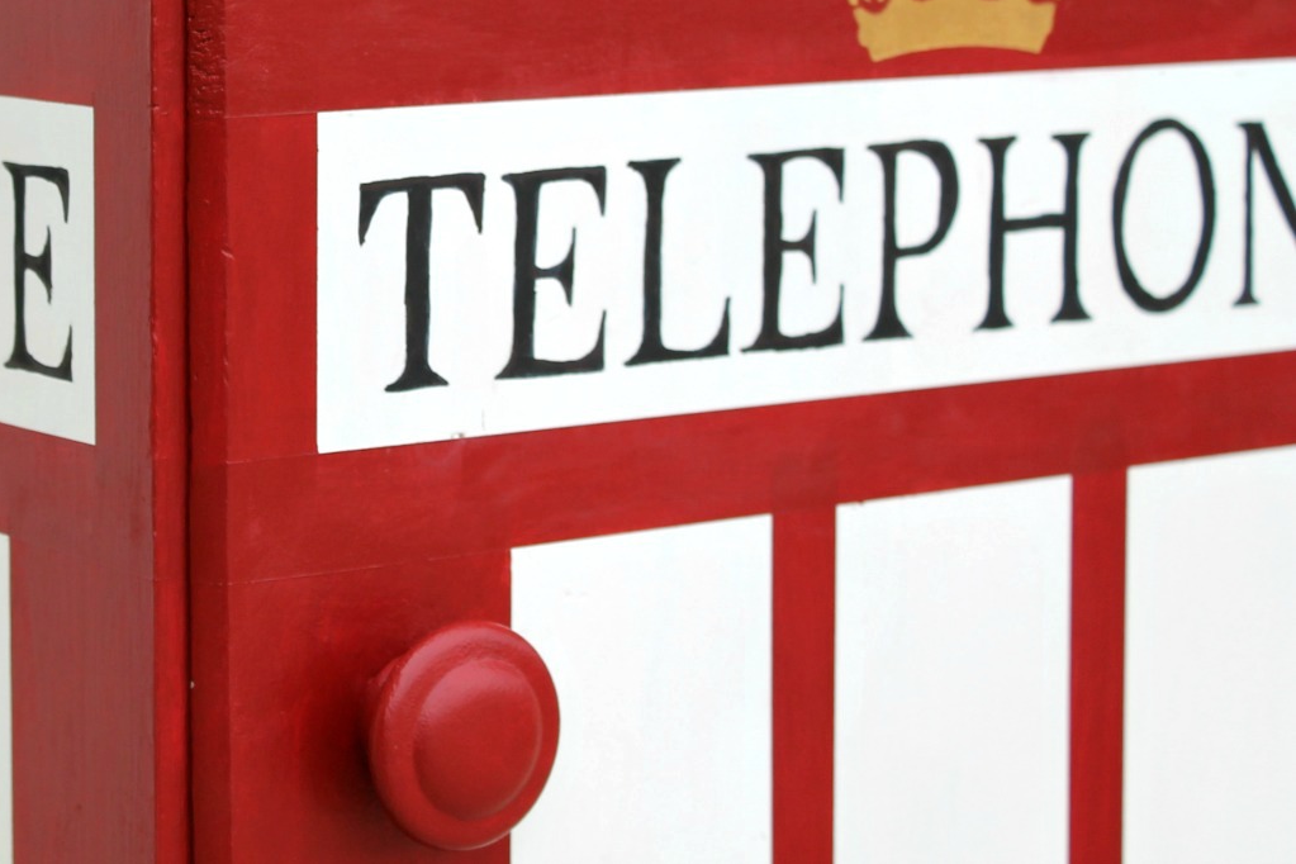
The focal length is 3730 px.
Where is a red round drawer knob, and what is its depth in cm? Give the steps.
Location: (461, 735)
Edge pixels: (440, 848), (484, 623)
Span in the image = sqrt((484 - 440)**2 + (848 - 623)**2) = 229 px
Physical span ~ 3.9 cm
Distance = focal length * physical span / span in the image = 3730 * 3.9 / 229 = 63.5 cm
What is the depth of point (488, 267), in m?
0.654
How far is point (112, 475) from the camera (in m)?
0.640
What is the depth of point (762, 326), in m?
0.681
